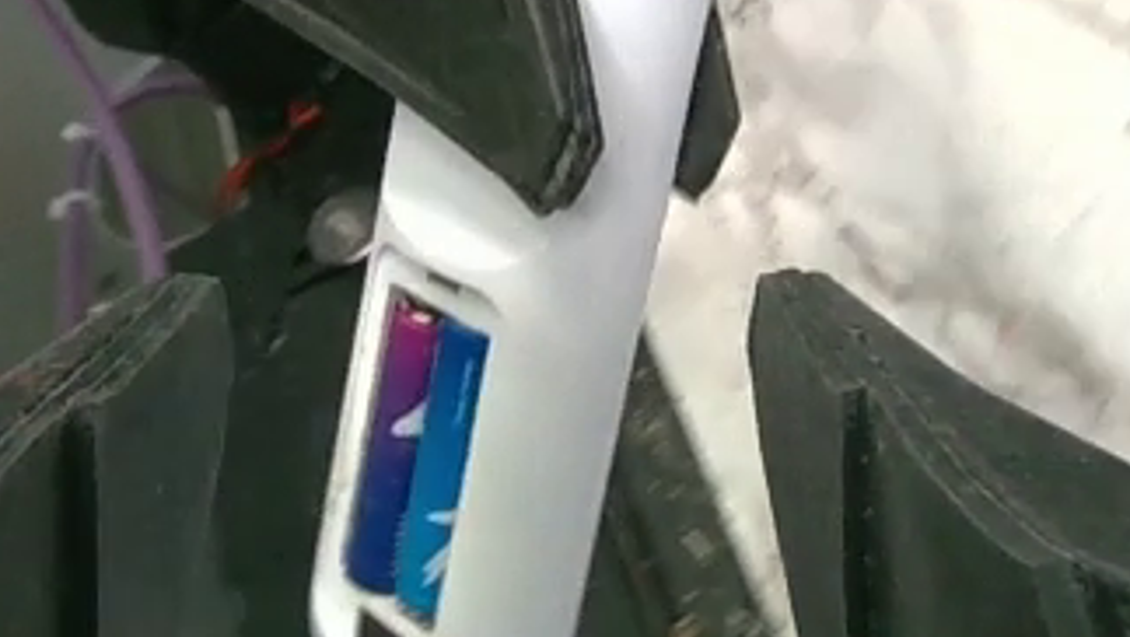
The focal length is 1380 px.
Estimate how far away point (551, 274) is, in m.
0.175
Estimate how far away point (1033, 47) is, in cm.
40.2
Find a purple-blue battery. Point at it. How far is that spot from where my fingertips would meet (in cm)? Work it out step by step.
Where the fingertips would meet: at (488, 305), depth ≈ 14.9 cm
Purple-blue battery: at (407, 351), depth ≈ 19.0 cm
Ahead = object depth - fingertip depth = 19.0 - 14.9 = 4.1 cm
Right of the fingertips ≈ -1.3 cm
Down from the fingertips ≈ 1.2 cm
Distance = sqrt(ahead^2 + right^2 + down^2) = sqrt(4.1^2 + (-1.3)^2 + 1.2^2) = 4.5 cm
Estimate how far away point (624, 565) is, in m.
0.382
